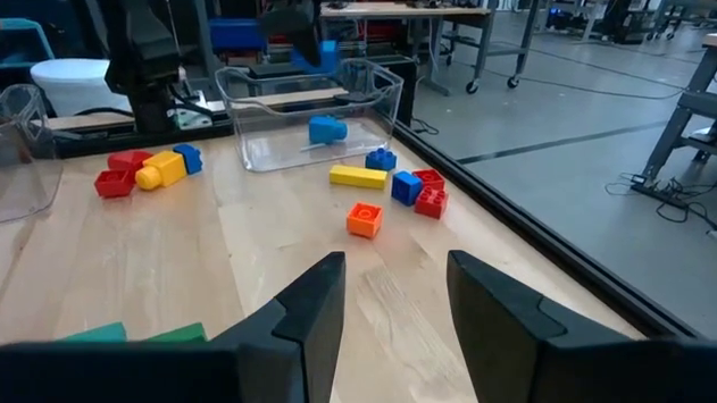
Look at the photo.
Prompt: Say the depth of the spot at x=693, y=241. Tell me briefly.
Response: The spot at x=693, y=241 appears at a camera distance of 179 centimeters.

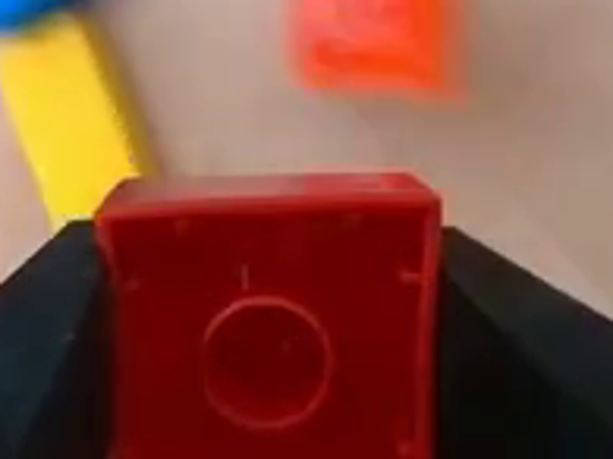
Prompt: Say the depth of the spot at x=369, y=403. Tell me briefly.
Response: The spot at x=369, y=403 appears at a camera distance of 9 centimeters.

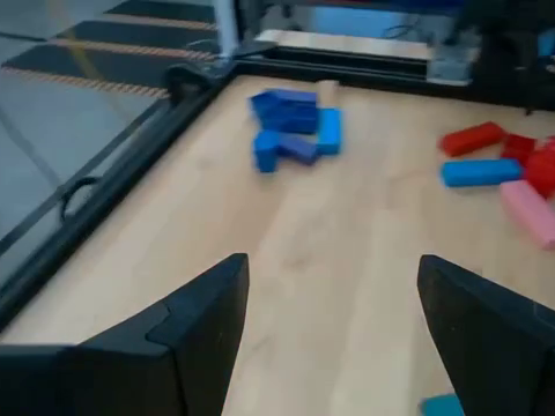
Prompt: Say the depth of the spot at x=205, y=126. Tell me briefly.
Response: The spot at x=205, y=126 appears at a camera distance of 48 centimeters.

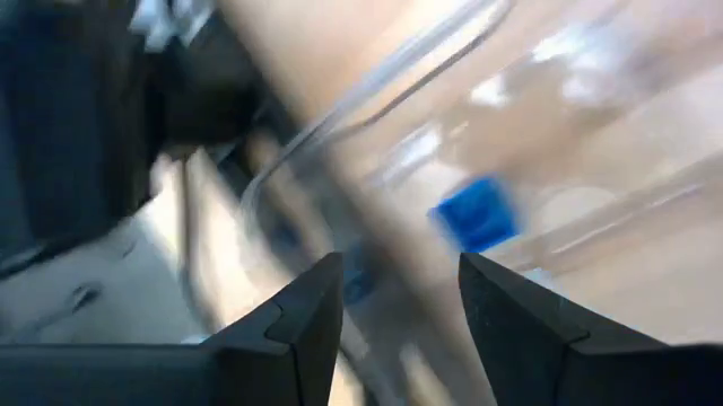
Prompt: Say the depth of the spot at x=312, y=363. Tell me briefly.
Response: The spot at x=312, y=363 appears at a camera distance of 7 centimeters.

